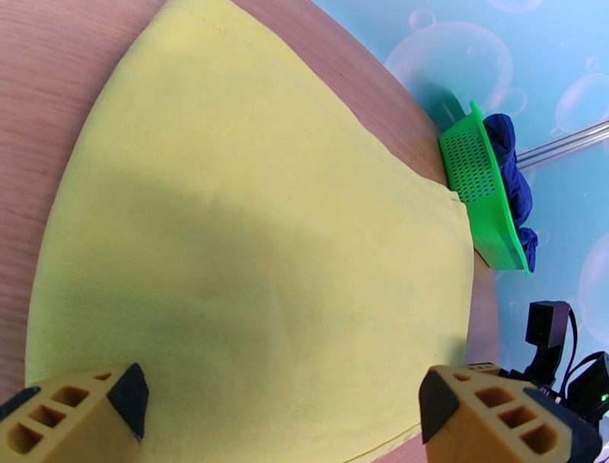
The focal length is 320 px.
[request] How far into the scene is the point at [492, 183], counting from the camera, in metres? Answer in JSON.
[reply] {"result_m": 0.388}
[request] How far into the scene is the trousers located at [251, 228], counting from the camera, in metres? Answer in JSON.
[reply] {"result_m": 0.148}
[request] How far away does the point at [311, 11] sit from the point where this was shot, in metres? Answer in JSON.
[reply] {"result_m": 0.304}
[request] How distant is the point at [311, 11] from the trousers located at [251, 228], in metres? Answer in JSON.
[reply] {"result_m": 0.304}
